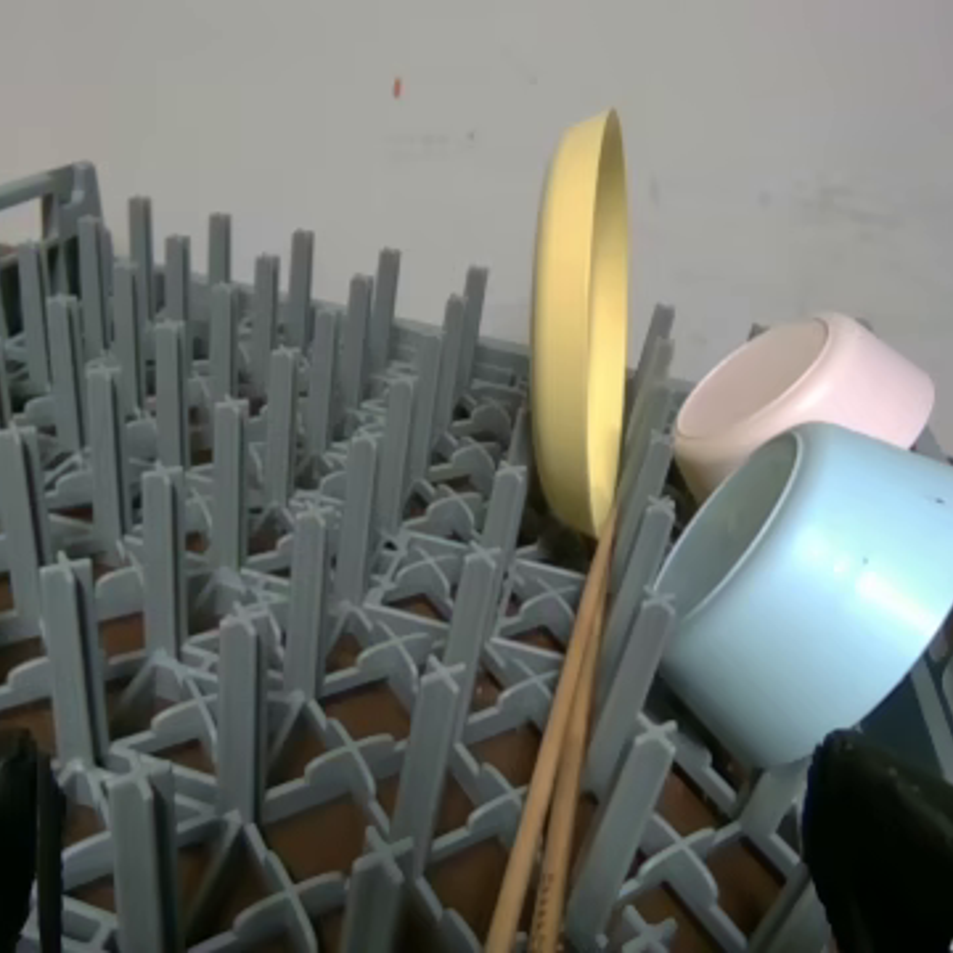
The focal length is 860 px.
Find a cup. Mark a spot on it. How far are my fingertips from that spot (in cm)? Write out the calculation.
Where the fingertips would meet: at (408, 782), depth ≈ 9.5 cm
Cup: at (814, 573), depth ≈ 23.8 cm
Ahead = object depth − fingertip depth = 23.8 − 9.5 = 14.3 cm
Right of the fingertips ≈ 11.1 cm
Down from the fingertips ≈ -0.7 cm
Straight-line distance = √(ahead² + right² + down²) = √(14.3² + 11.1² + (-0.7)²) = 18.1 cm
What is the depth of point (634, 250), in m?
0.565
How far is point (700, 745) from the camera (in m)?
0.305
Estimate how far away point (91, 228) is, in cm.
53.3
